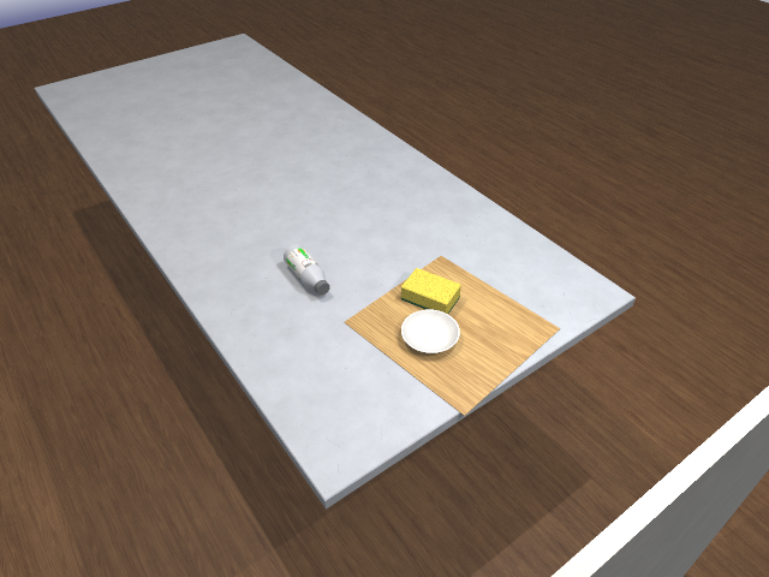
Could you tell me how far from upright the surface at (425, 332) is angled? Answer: about 90°
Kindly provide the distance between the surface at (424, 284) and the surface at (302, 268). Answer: about 0.258 metres
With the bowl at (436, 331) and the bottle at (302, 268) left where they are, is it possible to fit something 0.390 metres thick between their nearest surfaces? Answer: nope
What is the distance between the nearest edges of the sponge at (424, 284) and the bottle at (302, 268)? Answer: about 0.147 metres
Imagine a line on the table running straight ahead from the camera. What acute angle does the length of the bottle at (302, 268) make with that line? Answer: about 33°
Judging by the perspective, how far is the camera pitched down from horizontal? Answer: about 43°
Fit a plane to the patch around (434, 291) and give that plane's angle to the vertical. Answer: about 89°
